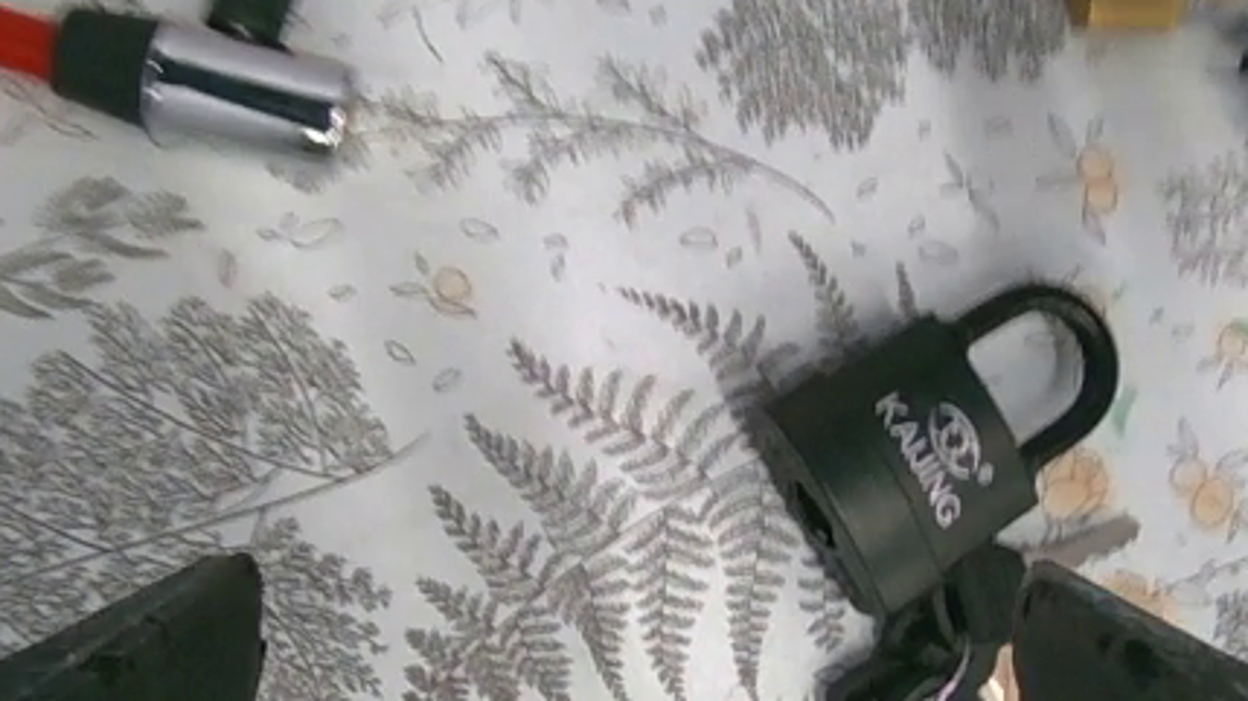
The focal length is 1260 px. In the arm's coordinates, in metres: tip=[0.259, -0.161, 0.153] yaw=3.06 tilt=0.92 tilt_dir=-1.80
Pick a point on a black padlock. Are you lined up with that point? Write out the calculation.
Black padlock: pixel (900, 466)
Spot straight below the gripper: (517, 522)
Offset right in the picture ~ 0.081 m
Offset up in the picture ~ 0.013 m
Picture right, in the arm's axes = (cos(yaw), sin(yaw)) = (cos(3.06), sin(3.06)) = (-0.997, 0.082)
Picture up, in the arm's axes = (-sin(yaw), cos(yaw)) = (-0.082, -0.997)
Move = offset right * picture right + offset up * picture up = 0.081 * (-0.997, 0.082) + 0.013 * (-0.082, -0.997) = (-0.082, -0.006) m
Goal = tip + move = (0.259, -0.161) + (-0.082, -0.006) = (0.177, -0.167) m
Distance to move = sqrt((-0.082)**2 + (-0.006)**2) = 0.082 m
Lined up (within 0.02 m)? 0.082 >= 0.02, so no
